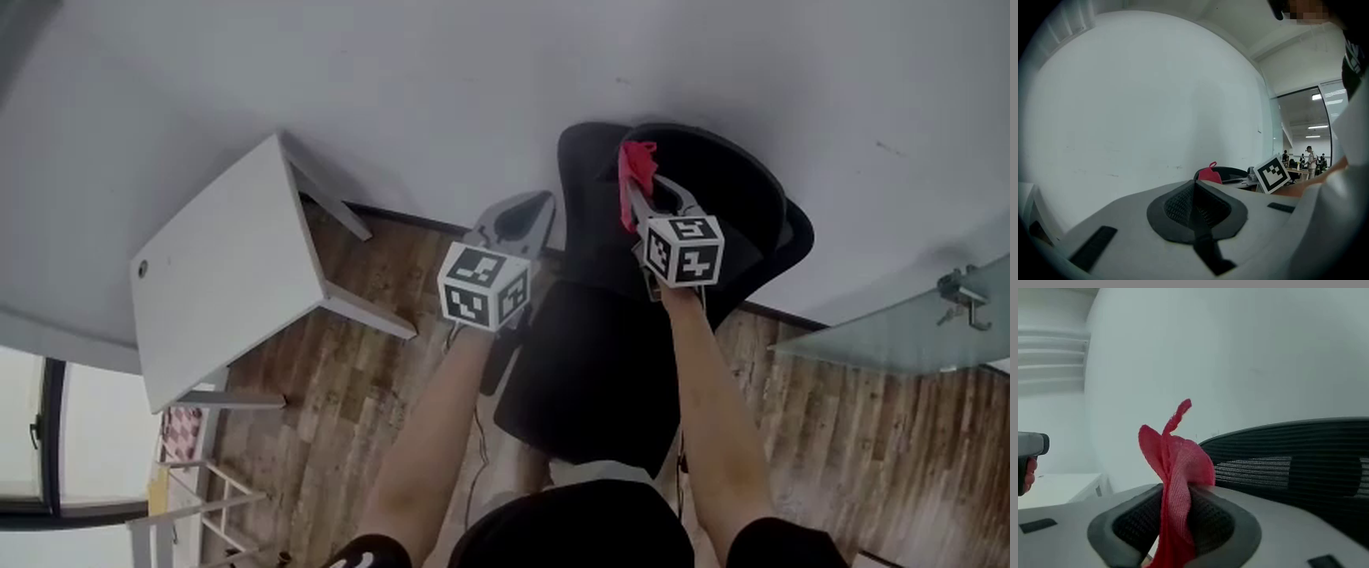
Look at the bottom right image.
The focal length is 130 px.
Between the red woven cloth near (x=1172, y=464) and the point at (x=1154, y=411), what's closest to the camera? The red woven cloth near (x=1172, y=464) is closest.
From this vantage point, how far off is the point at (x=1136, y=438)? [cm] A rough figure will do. Estimated at 48 cm.
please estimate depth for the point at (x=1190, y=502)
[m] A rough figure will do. It's 0.09 m away.
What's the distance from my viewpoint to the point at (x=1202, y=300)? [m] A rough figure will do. Roughly 0.22 m from the viewpoint.
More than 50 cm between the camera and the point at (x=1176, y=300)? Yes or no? no
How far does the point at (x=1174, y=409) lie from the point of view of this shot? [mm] Depth: 331 mm.
